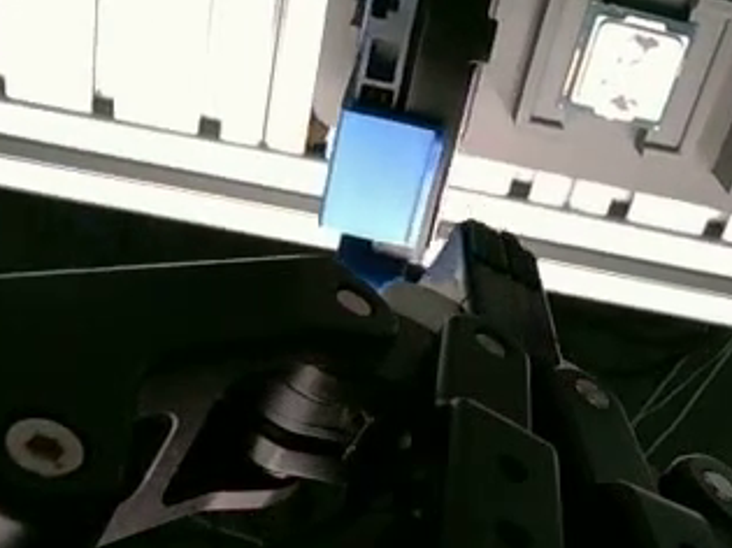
The z-distance from the camera to point (649, 163) is three hundred thirty-nine millimetres.
The estimated depth of point (451, 375) from the camera is one hundred ten millimetres.
Relative to the camera, point (507, 5) sits at a depth of three hundred sixteen millimetres.
From the viewpoint, point (145, 121) is farther than point (110, 282) by approximately two hundred fifty-seven millimetres.
